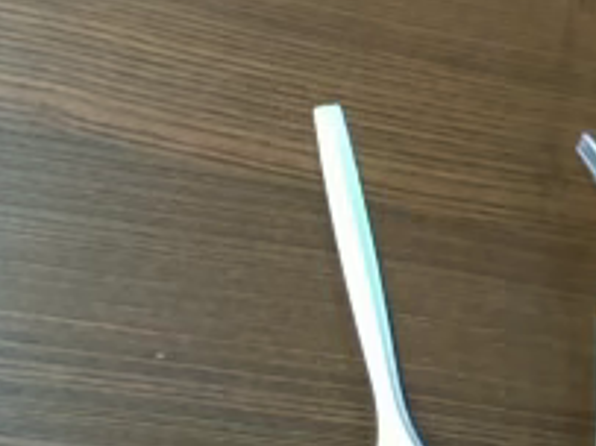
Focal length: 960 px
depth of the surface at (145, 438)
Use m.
It's about 0.281 m away.
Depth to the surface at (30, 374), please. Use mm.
Depth: 281 mm.
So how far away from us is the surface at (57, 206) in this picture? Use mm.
The surface at (57, 206) sits about 291 mm away.
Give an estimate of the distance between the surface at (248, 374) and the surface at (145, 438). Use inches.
About 1.4 in, straight-line.
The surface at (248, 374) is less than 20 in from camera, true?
Yes
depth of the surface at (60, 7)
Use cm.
Approximately 30.3 cm.
